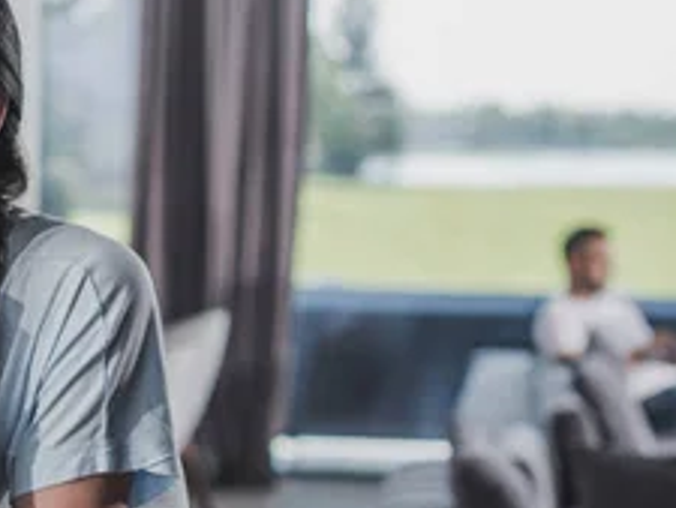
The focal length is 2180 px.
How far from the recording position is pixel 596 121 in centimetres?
937

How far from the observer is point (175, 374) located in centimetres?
640

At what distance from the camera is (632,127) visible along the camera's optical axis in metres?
9.36

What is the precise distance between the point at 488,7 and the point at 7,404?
7516 millimetres

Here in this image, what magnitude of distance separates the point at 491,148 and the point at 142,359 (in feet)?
24.8

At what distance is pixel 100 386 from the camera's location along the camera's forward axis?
182 centimetres

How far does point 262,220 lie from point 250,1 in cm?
85

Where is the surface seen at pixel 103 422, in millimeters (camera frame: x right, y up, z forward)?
(-194, -140, 1801)

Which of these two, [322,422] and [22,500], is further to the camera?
[322,422]

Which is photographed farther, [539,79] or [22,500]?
[539,79]

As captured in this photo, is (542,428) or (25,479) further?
(542,428)

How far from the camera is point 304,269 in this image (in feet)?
30.5

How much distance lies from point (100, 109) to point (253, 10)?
1.01 meters

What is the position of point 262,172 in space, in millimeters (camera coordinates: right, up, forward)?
(-291, 315, 8483)

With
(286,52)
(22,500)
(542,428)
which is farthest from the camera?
(286,52)

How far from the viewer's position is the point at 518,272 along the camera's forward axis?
9.46 meters

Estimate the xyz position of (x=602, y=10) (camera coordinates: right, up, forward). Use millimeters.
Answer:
(1092, 1012, 9222)

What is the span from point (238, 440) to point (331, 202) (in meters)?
1.28

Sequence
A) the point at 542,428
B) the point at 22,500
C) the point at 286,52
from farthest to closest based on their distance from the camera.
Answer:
the point at 286,52 > the point at 542,428 > the point at 22,500

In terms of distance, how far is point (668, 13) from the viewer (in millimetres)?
9194

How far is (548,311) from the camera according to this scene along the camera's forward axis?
25.7ft

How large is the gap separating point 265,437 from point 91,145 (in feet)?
4.96

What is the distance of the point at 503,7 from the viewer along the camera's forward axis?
9.23 meters
